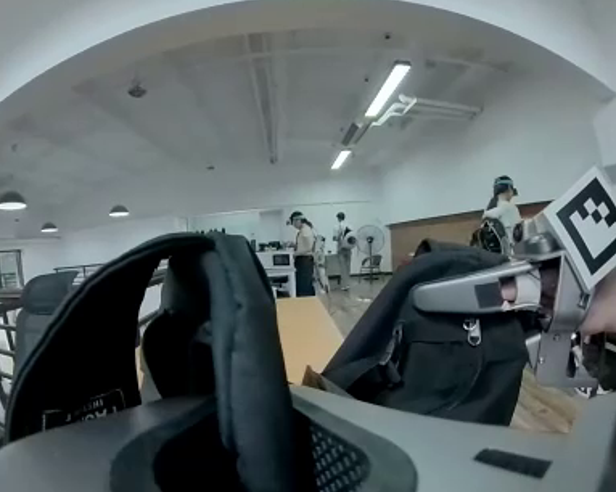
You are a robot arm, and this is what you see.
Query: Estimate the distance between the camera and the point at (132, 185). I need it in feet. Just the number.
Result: 17.1
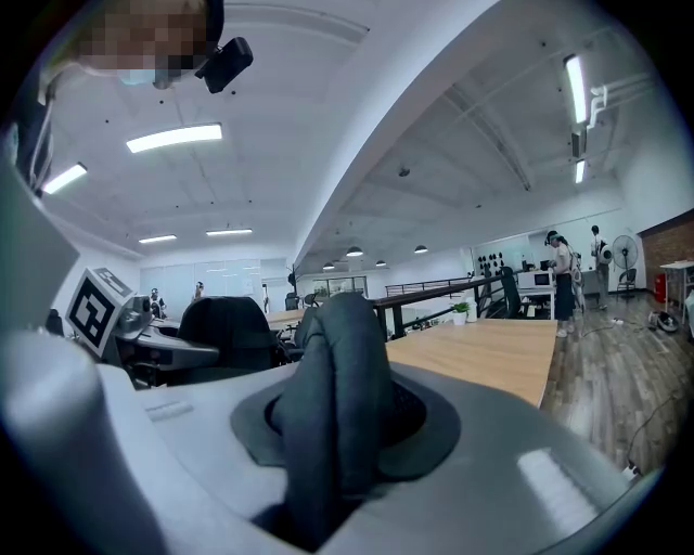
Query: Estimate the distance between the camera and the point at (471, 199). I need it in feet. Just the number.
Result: 14.9
